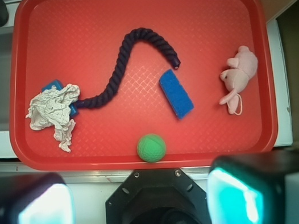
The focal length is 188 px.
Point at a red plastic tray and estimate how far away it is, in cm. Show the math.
Location: (140, 12)
Endpoints: (10, 78), (272, 69)
Apparent size = sqrt((272 - 10)^2 + (78 - 69)^2) = 262 px
Physical size: about 41.0 cm
Distance from the camera = focal length * physical size / apparent size = 188 * 41.0 / 262 = 29.4 cm
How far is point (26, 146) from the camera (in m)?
0.281
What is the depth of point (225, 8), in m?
0.305
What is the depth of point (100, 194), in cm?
28.0
